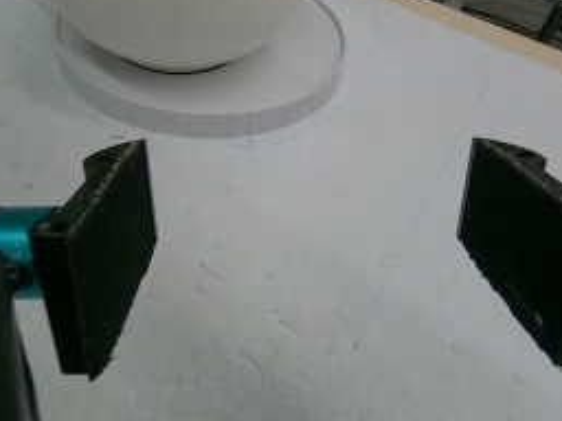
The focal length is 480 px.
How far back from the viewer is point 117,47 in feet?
0.701

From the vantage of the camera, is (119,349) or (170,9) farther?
(170,9)

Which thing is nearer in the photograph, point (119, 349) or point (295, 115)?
point (119, 349)

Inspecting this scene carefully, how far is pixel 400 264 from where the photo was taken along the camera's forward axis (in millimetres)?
202

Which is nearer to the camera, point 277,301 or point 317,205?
point 277,301

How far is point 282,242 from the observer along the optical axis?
0.200 m

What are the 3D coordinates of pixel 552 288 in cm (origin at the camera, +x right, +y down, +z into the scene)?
(4.7, 1.4, 8.4)

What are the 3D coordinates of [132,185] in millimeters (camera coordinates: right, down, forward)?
(-31, -5, 99)

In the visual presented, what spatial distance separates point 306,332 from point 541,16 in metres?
2.100

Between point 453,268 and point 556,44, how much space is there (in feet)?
6.154

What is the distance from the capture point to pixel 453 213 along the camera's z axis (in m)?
0.225

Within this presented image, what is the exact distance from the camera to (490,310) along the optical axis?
0.634ft

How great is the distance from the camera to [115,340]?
0.291 feet

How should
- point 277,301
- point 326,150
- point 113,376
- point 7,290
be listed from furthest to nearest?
point 326,150
point 277,301
point 113,376
point 7,290

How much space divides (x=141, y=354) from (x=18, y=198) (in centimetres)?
8.8

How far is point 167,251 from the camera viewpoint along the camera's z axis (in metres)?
0.190

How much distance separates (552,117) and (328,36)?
0.467 feet

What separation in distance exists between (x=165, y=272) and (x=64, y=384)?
0.051 metres

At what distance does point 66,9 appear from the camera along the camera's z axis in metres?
0.204

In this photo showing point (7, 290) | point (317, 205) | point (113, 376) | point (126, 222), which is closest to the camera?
point (7, 290)

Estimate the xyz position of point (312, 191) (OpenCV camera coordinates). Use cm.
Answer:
(1.5, -0.9, 22.1)

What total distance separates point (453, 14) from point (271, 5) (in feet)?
0.813

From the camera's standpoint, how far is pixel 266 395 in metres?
0.160
